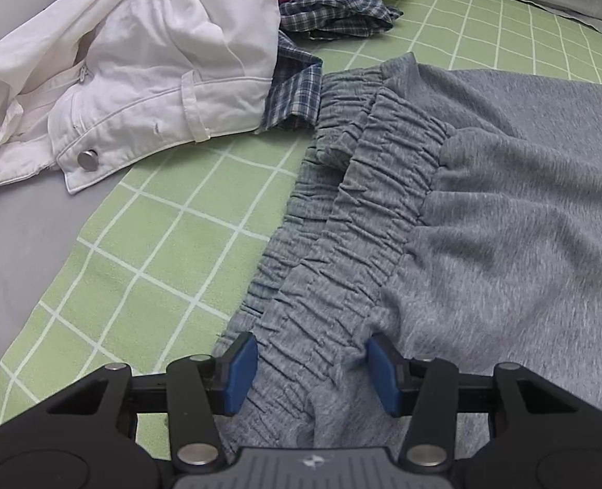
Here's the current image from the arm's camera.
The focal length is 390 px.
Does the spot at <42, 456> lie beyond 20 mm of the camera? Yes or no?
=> yes
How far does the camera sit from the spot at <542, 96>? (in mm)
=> 258
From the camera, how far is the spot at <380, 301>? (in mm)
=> 167
